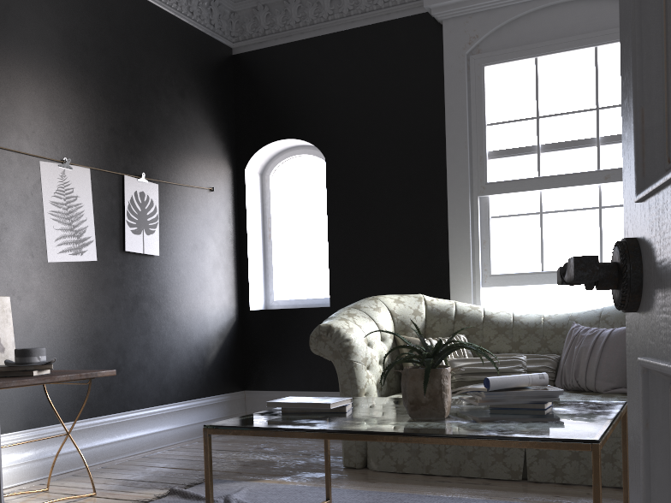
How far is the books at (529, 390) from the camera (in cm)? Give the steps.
Edge pixels: (484, 393), (563, 393)
True size ≈ 33.1 cm
Apparent size = 563 - 484 = 79 px
Focal length ≈ 760 px
Depth = focal length × true size / apparent size = 760 × 33.1 / 79 = 318.4 cm
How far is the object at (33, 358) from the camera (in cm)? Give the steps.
Edge pixels: (4, 361), (55, 359)
True size ≈ 27.7 cm
Apparent size = √((55 - 4)² + (361 - 359)²) = 51 px
Depth = focal length × true size / apparent size = 760 × 27.7 / 51 = 412.8 cm
